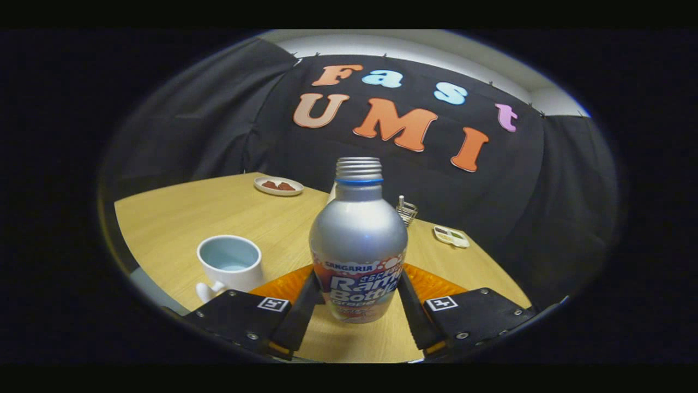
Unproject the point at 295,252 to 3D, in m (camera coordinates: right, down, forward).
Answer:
(-0.124, 0.127, 0.339)

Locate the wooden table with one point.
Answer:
(180,218)

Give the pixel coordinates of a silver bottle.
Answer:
(358, 234)

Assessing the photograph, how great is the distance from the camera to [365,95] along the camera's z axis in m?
0.800

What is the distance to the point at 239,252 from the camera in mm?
177

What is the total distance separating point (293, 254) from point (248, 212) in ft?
0.767

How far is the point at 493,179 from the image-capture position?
72.7 cm

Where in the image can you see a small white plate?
[278, 186]

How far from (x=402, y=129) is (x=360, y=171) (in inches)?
33.00

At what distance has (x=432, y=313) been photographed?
0.062 meters

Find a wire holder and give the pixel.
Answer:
[407, 210]

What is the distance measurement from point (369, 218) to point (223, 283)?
160 millimetres

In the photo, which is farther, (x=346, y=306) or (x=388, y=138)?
(x=388, y=138)

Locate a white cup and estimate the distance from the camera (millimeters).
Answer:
(228, 263), 170 millimeters

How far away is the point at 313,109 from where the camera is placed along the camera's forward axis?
0.876 m

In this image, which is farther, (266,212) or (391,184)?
(391,184)

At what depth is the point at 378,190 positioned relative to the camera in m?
0.106

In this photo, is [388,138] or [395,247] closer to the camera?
[395,247]

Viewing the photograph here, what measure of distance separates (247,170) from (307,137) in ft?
1.498

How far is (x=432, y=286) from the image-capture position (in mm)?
98

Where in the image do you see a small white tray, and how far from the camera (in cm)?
[450,236], 66.1 cm

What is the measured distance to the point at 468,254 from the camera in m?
0.549

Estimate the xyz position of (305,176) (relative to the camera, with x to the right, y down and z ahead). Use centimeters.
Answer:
(-27.4, -15.3, 96.0)
